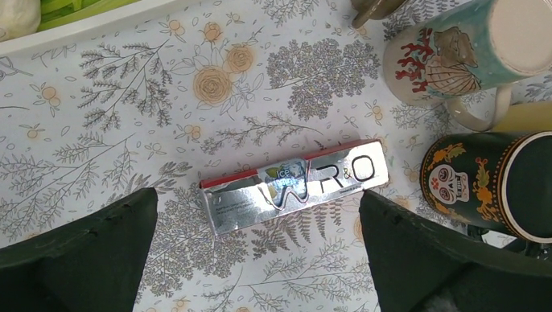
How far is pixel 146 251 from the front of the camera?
0.14 m

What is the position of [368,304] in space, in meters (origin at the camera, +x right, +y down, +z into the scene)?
(0.108, 0.172, 0.407)

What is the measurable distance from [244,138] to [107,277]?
273mm

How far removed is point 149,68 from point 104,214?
0.27 m

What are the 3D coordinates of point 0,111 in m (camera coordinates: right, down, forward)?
(-0.262, -0.042, 0.313)

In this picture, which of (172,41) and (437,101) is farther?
(437,101)

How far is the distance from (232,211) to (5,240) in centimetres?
22.1

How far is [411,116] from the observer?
1.353ft

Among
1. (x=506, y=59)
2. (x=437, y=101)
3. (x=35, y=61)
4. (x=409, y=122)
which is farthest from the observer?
(x=409, y=122)

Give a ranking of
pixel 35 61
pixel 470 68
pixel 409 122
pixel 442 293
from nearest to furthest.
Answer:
pixel 442 293
pixel 470 68
pixel 35 61
pixel 409 122

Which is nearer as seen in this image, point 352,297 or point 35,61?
point 35,61

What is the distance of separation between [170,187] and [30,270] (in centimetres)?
29.0

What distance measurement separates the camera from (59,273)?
77mm

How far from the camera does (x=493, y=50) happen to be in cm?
27.2

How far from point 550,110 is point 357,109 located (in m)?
0.21

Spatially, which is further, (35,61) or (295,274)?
(295,274)

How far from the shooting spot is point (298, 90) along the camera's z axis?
37.9 centimetres

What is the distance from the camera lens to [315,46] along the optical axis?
0.38 m

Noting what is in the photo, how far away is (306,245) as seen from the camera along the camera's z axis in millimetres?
387

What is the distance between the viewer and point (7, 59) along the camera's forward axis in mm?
313

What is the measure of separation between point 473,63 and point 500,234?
10.25 inches

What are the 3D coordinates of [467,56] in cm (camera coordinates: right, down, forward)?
(16.0, -8.3, 29.4)

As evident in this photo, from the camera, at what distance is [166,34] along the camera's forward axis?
346mm
